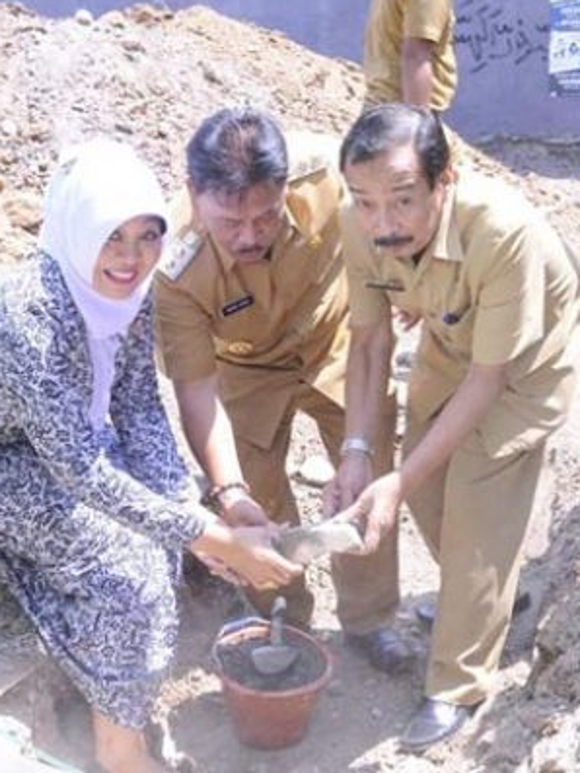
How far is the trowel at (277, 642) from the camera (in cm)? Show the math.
Opposite edges: (286, 603), (254, 670)
True span ≈ 19.9 cm
Span in the image = √((286 - 254)² + (670 - 603)²) = 74 px
Focal length ≈ 1290 px
Depth = focal length · true span / span in the image = 1290 · 19.9 / 74 = 346.9 cm
